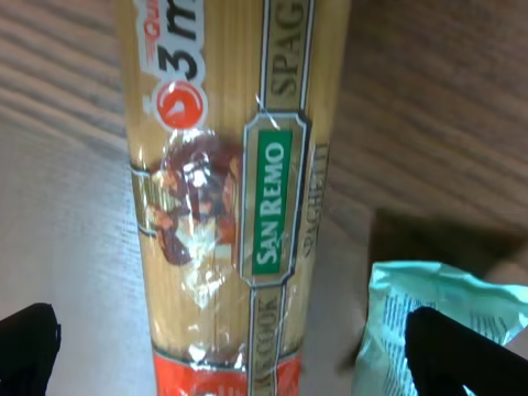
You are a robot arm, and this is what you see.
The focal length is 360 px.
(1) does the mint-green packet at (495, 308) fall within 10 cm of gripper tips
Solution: no
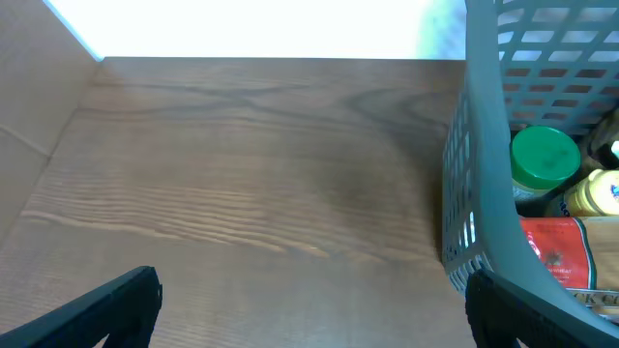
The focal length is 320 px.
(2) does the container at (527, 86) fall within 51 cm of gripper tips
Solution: yes
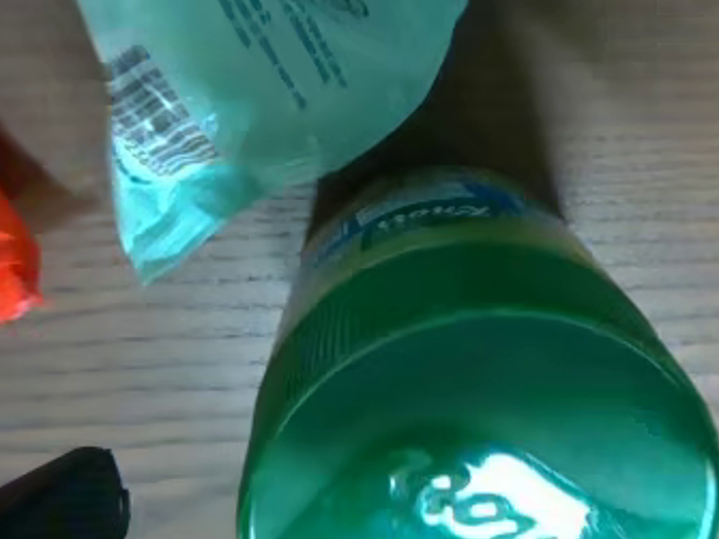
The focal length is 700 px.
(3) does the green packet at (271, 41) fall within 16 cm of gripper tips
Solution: yes
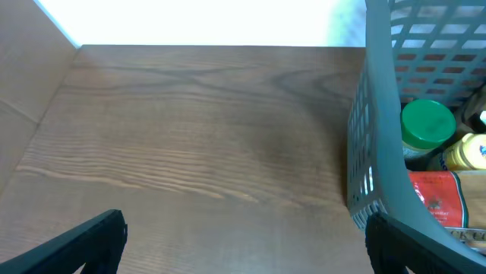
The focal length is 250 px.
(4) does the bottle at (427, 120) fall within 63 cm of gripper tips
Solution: yes
